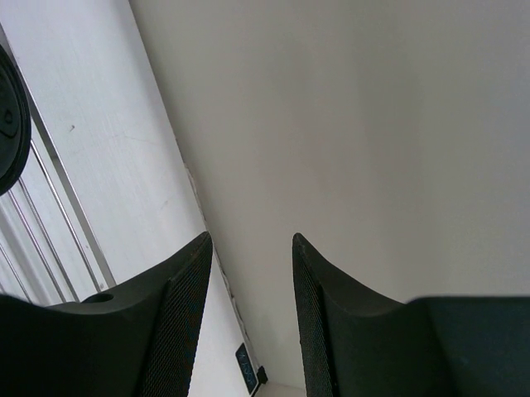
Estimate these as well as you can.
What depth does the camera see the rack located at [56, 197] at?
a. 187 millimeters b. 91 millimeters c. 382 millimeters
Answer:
c
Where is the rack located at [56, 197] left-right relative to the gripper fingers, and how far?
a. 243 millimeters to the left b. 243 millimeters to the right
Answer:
a
